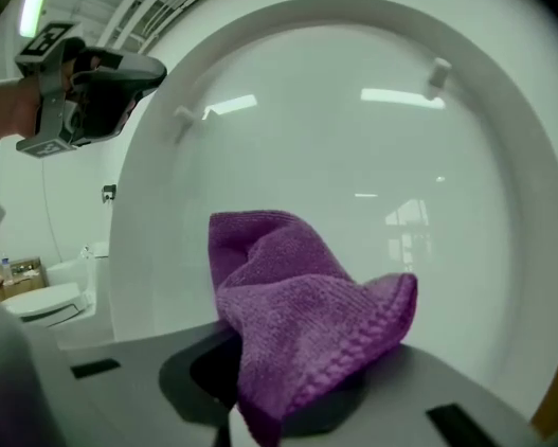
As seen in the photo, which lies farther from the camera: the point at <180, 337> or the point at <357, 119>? The point at <357, 119>.
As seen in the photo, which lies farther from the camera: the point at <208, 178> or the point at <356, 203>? The point at <208, 178>.
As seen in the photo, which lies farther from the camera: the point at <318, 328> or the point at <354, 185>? The point at <354, 185>.
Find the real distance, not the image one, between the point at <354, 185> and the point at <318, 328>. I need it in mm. Approximately 335 mm.
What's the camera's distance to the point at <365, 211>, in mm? Approximately 326 mm.
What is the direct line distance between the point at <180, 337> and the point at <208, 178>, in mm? Approximately 526 mm.
